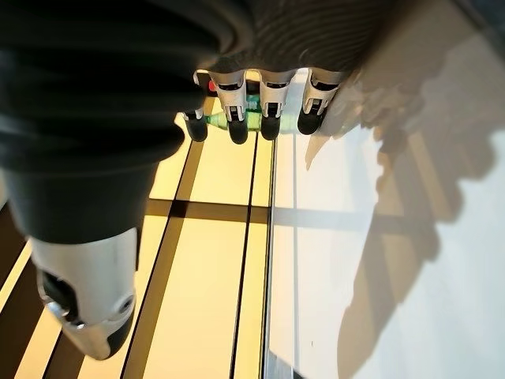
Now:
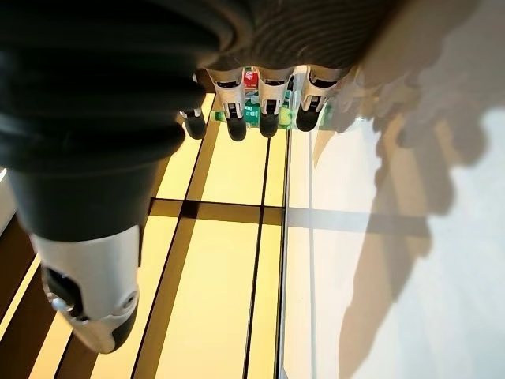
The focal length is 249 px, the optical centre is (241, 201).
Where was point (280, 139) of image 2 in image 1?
[266, 143]
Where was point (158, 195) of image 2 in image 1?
[150, 195]
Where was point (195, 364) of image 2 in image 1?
[184, 359]
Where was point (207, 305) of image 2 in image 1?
[196, 302]
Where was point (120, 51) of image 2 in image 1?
on the gripper
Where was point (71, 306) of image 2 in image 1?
on the gripper
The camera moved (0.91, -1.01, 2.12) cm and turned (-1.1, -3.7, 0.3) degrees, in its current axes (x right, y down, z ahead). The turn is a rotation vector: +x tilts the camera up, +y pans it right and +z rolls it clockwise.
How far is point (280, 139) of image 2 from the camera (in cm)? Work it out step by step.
Same point in image 1: (266, 143)
Lens distortion: small
Without the rotation = (266, 143) rotated by (1.1, 3.7, -0.3) degrees = (282, 137)
Parallax in x = 282 − 280 = 2 px, too small to triangulate
Depth ≈ 65.0 cm
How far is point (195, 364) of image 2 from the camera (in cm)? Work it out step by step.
Same point in image 1: (184, 359)
Lens distortion: small
Without the rotation = (184, 359) rotated by (1.1, 3.7, -0.3) degrees = (202, 351)
Parallax in y = 351 − 364 = -13 px
Pixels from centre = 351 − 201 = 150 px
Depth = (focal length × move down − pixels from centre × move ahead) / parallax = (249 × (-1.01) − 150 × 2.12) / (-13) = (-251.49 − 318) / (-13) = -569.49 / (-13) = 43.8 cm
